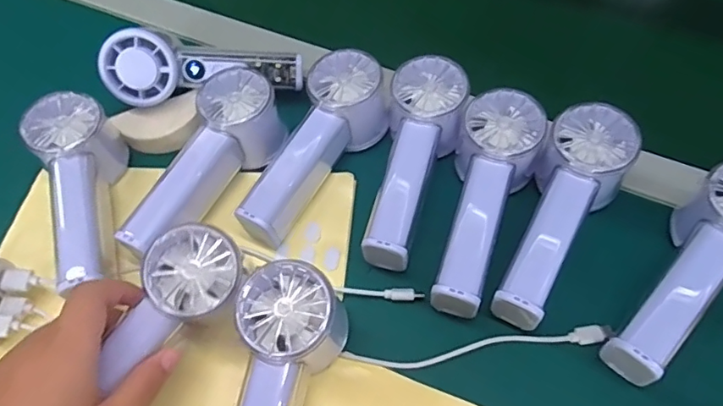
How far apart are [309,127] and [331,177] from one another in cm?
4.2

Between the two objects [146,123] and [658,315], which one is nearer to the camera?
[658,315]

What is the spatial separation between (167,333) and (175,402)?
5.7 centimetres

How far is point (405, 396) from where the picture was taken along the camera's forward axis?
12.59 inches

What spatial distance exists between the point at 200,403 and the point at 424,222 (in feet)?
0.628

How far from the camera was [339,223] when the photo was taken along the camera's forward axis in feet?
1.262

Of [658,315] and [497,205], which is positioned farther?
[497,205]

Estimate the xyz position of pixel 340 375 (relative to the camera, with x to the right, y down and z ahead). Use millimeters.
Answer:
(-13, 106, 326)

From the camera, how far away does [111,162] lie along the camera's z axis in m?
0.411

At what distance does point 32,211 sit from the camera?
41.6cm

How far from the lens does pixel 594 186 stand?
34.3 cm

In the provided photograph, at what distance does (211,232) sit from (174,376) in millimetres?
99

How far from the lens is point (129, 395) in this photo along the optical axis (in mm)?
278

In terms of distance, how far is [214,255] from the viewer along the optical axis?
0.313 m

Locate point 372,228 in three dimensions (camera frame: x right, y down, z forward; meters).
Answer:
(0.007, 0.017, 0.342)

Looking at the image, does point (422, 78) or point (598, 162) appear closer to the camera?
point (598, 162)

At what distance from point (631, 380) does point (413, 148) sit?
0.196 metres

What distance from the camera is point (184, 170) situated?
0.367 metres

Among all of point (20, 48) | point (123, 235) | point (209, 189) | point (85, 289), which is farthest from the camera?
point (20, 48)

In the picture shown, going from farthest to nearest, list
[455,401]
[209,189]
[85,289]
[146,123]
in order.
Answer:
1. [146,123]
2. [209,189]
3. [455,401]
4. [85,289]

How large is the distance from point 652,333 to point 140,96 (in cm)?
38.8

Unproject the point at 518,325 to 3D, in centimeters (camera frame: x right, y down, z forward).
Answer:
(10.0, 7.8, 33.9)

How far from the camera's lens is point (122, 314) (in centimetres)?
30.5
